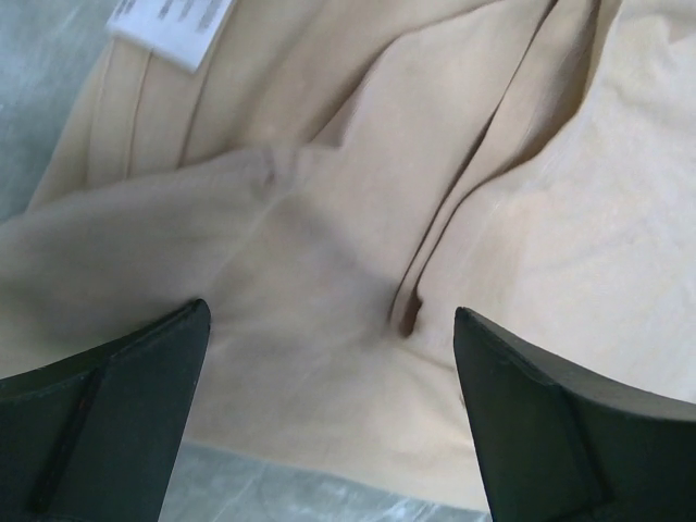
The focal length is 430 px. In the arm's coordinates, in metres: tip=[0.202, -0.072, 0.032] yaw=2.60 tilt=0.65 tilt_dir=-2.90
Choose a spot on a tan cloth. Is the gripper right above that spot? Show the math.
Tan cloth: pixel (438, 157)
Spot straight below the gripper: (301, 283)
Error right in the image ≈ 0.062 m
Error up in the image ≈ 0.046 m
Image right, in the arm's axes = (cos(yaw), sin(yaw)) = (cos(2.60), sin(2.60)) = (-0.857, 0.516)
Image up, in the arm's axes = (-sin(yaw), cos(yaw)) = (-0.516, -0.857)
Move = error right * image right + error up * image up = 0.062 * (-0.857, 0.516) + 0.046 * (-0.516, -0.857) = (-0.077, -0.007) m
New position = tip + move = (0.202, -0.072) + (-0.077, -0.007) = (0.125, -0.079) m
Distance to move = sqrt((-0.077)^2 + (-0.007)^2) = 0.077 m
Lined up (within 0.02 m)? 0.077 >= 0.02, so no
